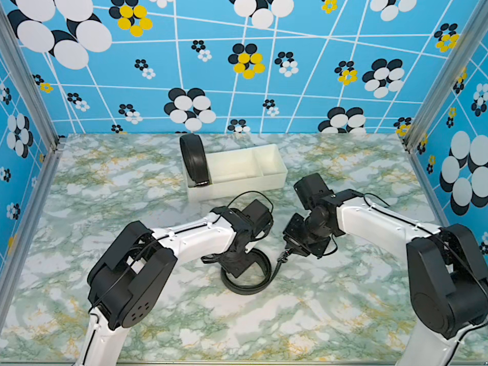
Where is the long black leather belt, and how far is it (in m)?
(196, 169), 0.975 m
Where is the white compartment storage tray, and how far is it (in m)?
(250, 170), 1.135 m
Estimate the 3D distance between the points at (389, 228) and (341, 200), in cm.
12.8
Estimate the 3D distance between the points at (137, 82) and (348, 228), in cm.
72.1
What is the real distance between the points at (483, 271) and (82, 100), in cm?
105.9
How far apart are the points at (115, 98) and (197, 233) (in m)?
0.675
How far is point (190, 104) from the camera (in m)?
1.171
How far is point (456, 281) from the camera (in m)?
0.512
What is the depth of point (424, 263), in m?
0.493
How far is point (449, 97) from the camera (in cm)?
107.7
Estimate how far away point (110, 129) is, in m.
1.247
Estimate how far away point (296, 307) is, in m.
0.886
